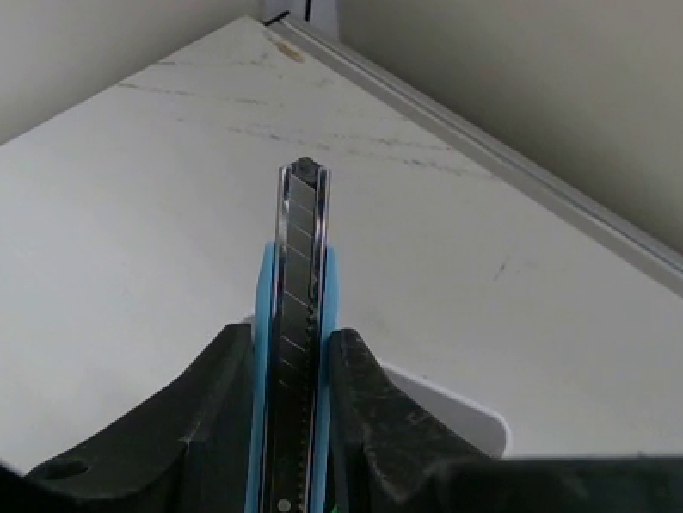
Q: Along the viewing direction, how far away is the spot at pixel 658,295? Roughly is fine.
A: 42 centimeters.
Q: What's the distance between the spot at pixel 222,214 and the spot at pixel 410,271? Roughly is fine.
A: About 12 centimeters apart.
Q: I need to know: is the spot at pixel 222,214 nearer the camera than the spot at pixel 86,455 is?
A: no
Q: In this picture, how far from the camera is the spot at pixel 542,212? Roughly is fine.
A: Its depth is about 45 centimeters.
